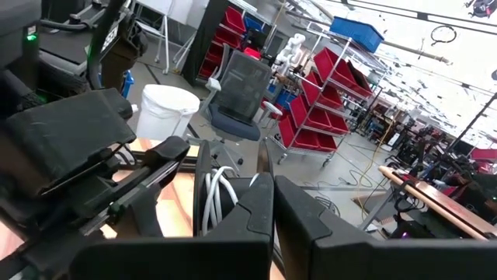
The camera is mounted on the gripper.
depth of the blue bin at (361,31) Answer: That's 2.779 m.
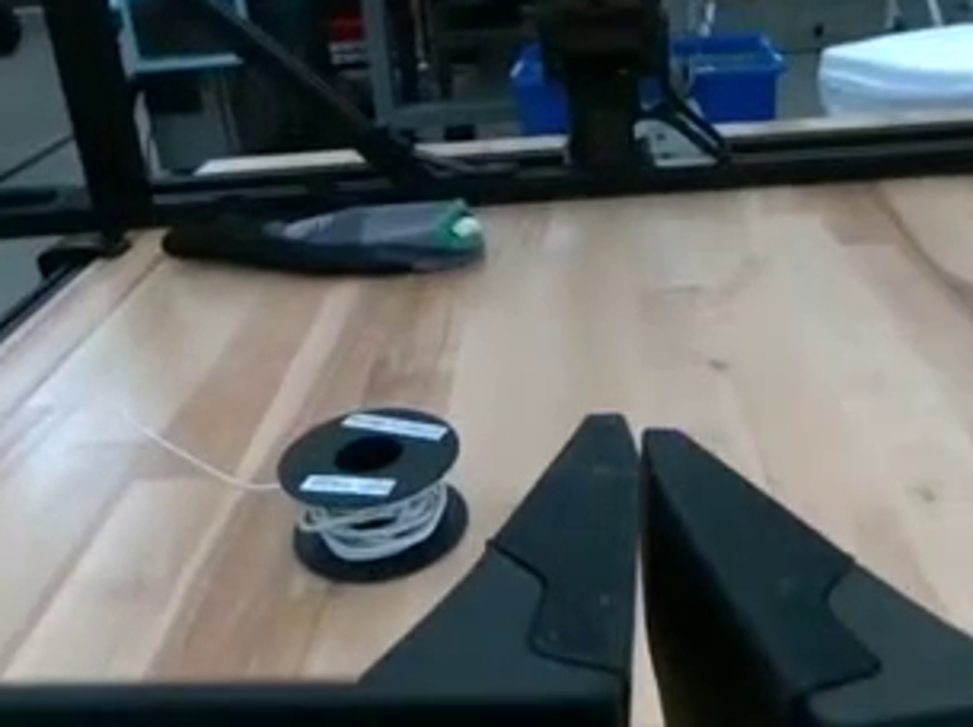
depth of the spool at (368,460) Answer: That's 0.395 m.
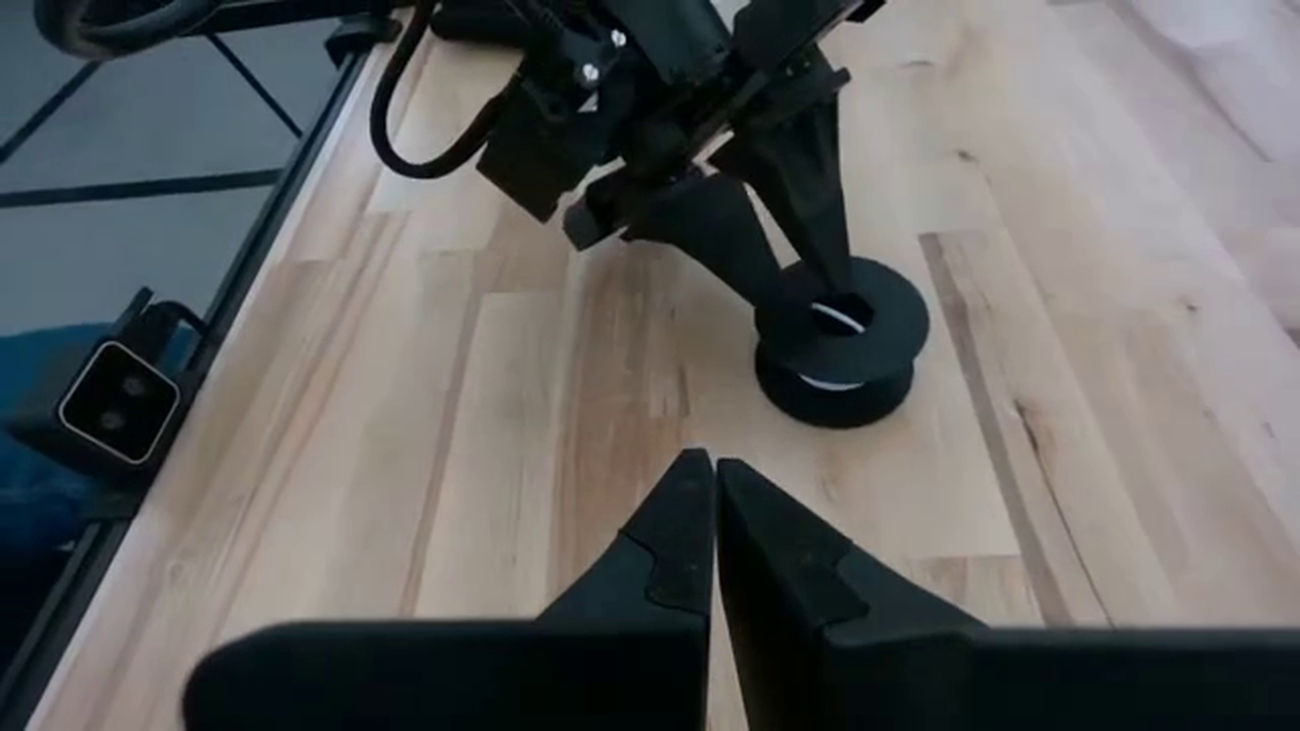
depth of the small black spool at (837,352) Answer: That's 0.252 m.
